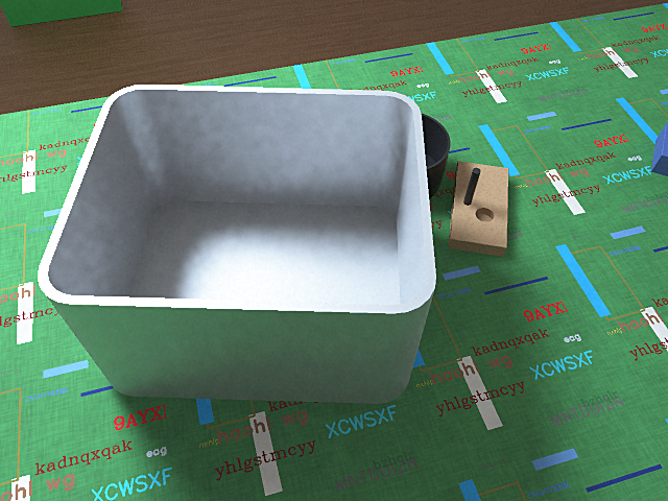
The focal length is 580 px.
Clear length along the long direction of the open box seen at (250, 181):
24 cm
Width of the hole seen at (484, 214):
2 cm
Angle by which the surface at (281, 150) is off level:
90°
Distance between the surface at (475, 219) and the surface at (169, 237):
30 cm
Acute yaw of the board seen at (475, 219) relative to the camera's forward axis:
10°
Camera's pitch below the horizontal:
54°
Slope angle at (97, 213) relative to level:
90°
